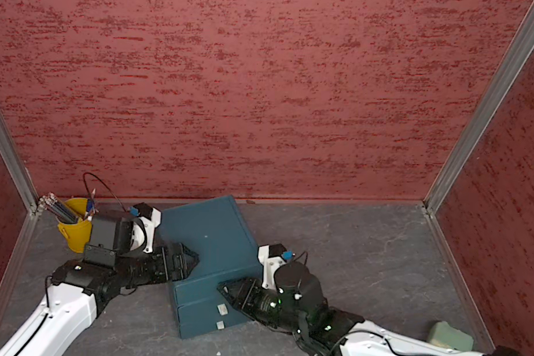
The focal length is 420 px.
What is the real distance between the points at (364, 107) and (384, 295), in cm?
46.6
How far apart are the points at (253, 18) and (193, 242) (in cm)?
47.7
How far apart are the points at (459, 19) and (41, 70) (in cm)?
91.1
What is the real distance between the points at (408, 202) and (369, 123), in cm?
31.4
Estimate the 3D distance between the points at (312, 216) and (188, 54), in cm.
55.3
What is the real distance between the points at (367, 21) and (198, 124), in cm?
43.9
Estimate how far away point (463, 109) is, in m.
1.038
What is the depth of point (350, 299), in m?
1.030
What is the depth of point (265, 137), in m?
1.093
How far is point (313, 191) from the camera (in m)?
1.253
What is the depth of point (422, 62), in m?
0.942
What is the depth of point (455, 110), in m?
1.041
